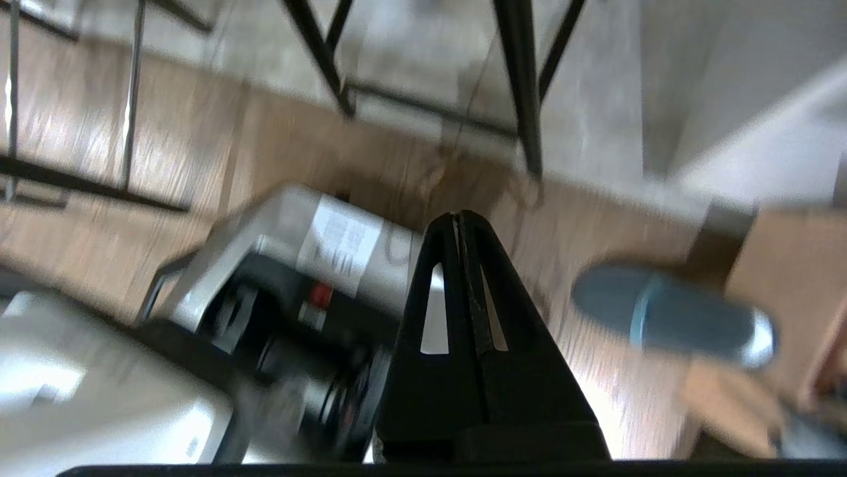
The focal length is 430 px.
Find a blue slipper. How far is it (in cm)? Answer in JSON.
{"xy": [671, 318], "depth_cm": 58.2}
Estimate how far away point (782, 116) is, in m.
0.352
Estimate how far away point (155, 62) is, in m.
1.009
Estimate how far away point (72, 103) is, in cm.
106.1
